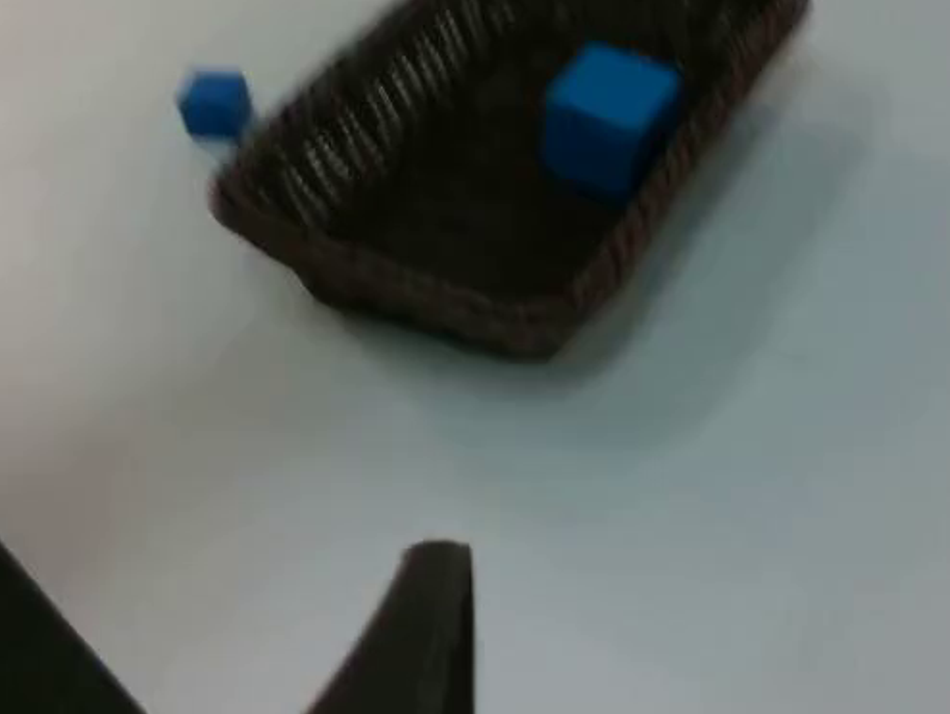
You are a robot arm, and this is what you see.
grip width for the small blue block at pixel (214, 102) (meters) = 0.04
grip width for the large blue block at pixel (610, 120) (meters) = 0.06
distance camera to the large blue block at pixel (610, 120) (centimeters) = 54
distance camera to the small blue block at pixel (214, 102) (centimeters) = 63
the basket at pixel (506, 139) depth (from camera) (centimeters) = 61
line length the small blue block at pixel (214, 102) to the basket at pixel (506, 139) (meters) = 0.16
